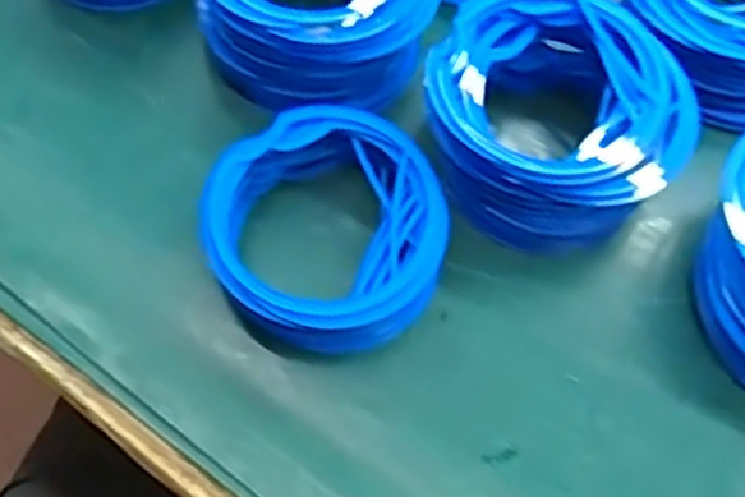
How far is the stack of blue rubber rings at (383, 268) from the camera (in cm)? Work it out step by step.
Edge pixels: (199, 229), (450, 229)
True size ≈ 10.7 cm
Size in the image = 450 − 199 = 251 px
Focal length ≈ 900 px
Depth = focal length × true size ÷ size in the image = 900 × 10.7 ÷ 251 = 38.4 cm
